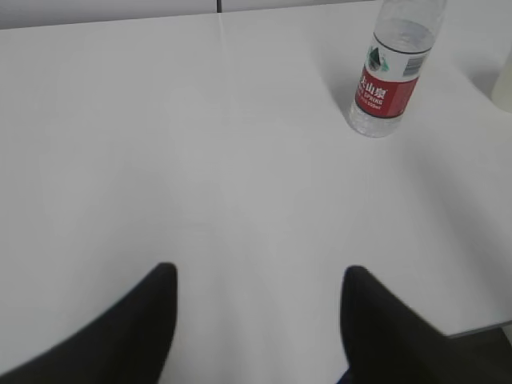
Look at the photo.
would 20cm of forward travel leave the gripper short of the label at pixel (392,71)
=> yes
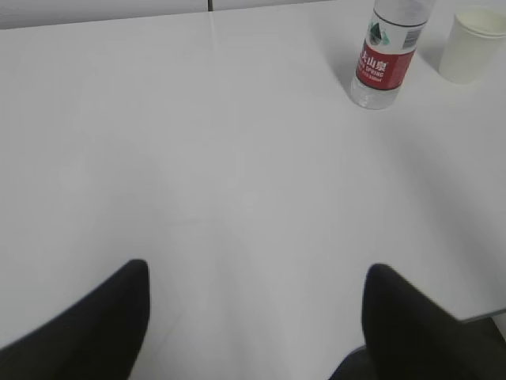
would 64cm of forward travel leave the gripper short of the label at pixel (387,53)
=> no
